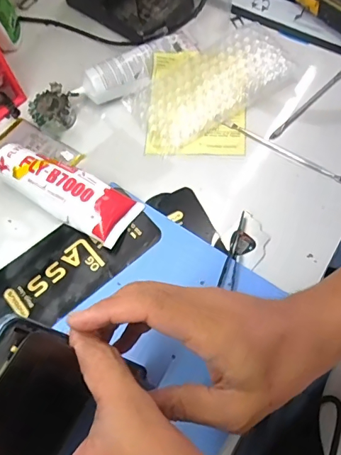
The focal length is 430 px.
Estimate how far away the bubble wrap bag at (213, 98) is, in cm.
46.2
